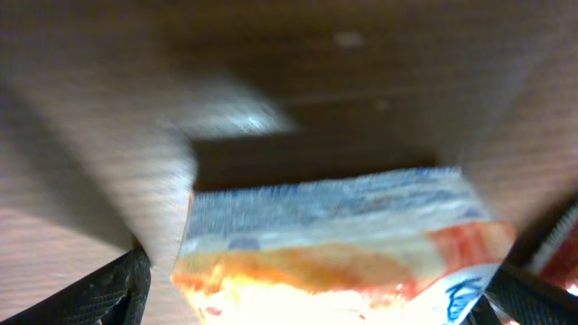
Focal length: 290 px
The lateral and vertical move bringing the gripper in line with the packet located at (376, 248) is 2.0 centimeters right and 2.6 centimeters up.
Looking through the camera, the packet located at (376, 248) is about 6.5 centimeters away.
